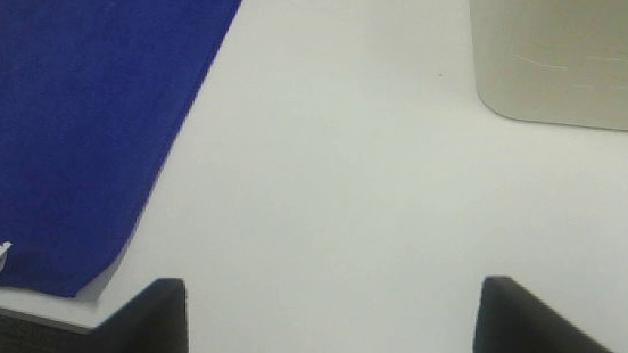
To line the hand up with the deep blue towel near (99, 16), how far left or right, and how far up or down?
left 17.8 centimeters, up 2.4 centimeters

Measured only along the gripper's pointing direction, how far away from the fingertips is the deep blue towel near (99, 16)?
37.6 centimeters

